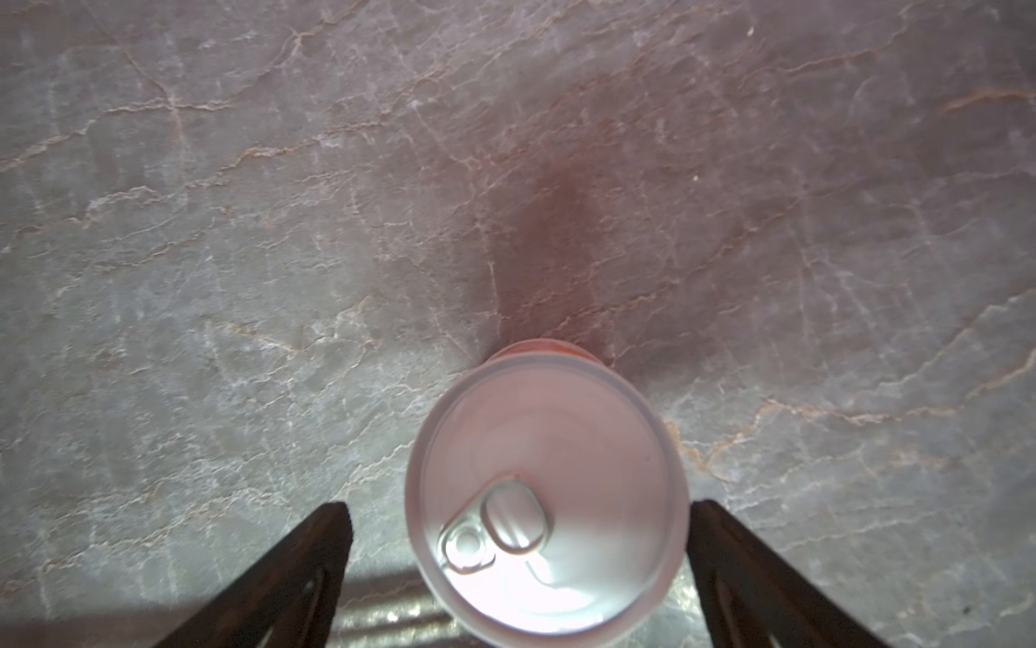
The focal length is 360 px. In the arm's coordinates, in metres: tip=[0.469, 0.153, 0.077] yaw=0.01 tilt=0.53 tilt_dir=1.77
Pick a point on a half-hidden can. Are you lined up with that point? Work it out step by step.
Half-hidden can: pixel (548, 482)
Spot straight below the gripper: (515, 519)
Gap right in the image ≈ 0.009 m
Gap up in the image ≈ 0.009 m
Image right, in the arm's axes = (cos(yaw), sin(yaw)) = (cos(0.01), sin(0.01)) = (1.000, 0.010)
Image up, in the arm's axes = (-sin(yaw), cos(yaw)) = (-0.010, 1.000)
Move = gap right * image right + gap up * image up = 0.009 * (1.000, 0.010) + 0.009 * (-0.010, 1.000) = (0.009, 0.009) m
Target = tip + move = (0.469, 0.153) + (0.009, 0.009) = (0.478, 0.162) m
Distance to move = sqrt(0.009^2 + 0.009^2) = 0.013 m
Lined up (within 0.02 m)? 0.013 < 0.02, so yes
